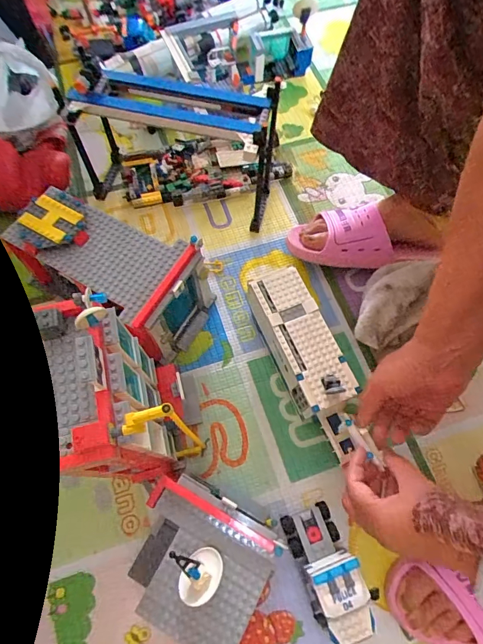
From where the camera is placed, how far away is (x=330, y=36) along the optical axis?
836 mm

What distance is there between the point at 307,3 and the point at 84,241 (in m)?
0.586

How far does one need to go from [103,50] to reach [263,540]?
0.898m

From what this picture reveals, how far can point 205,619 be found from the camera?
35.7 cm

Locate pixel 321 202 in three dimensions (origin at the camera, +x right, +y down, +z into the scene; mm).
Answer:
(134, -200, 664)

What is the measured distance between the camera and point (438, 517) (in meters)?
0.319

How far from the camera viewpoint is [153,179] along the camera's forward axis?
65.0 centimetres

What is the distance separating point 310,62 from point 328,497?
0.761 metres

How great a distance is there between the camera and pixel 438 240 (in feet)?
1.881

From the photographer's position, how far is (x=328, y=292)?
60.0 centimetres

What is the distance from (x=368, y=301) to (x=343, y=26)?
2.255 ft

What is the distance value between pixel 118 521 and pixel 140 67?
778mm

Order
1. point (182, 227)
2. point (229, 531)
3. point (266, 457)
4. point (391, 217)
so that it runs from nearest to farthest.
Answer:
point (229, 531), point (266, 457), point (391, 217), point (182, 227)

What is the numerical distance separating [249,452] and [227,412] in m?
0.057

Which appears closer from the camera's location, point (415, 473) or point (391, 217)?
point (415, 473)

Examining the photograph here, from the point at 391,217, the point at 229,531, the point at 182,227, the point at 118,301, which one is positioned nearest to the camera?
the point at 229,531

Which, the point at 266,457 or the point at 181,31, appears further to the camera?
the point at 181,31

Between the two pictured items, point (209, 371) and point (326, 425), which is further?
point (209, 371)

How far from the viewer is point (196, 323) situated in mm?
563

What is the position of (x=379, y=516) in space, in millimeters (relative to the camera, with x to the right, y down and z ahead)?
(132, 185, 378)

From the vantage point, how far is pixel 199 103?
1.684 ft

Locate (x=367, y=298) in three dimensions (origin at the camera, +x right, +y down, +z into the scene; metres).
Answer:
(0.169, -0.032, 0.531)

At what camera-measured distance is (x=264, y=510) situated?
0.472 meters
